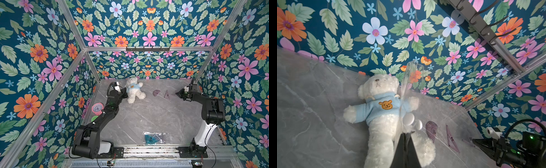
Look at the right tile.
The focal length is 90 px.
**Question:** Please tell me the depth of the spot at pixel 301,141 as seen from the camera. Give it in centimetres. Reply in plain English.
**Answer:** Estimated at 20.6 centimeters.

**Question:** Tell me the distance from the viewpoint to the spot at pixel 350,31. Give it in centimetres. Reply in plain English.
**Answer:** 33.9 centimeters from the camera.

**Question:** Give the depth of the spot at pixel 450,82 relative to the camera. Give it in centimetres. Reply in plain English.
**Answer:** Roughly 59.0 centimeters.

**Question:** Quick one: depth of the spot at pixel 472,146? Give it in centimetres. Reply in plain English.
**Answer:** That's 51.6 centimeters.

**Question:** Give me the depth of the spot at pixel 343,29. Give it in centimetres. Reply in plain English.
**Answer:** Somewhere near 33.2 centimeters.

**Question:** Tell me whether the spot at pixel 507,78 is closer to the camera than the spot at pixel 473,116.
**Answer:** yes

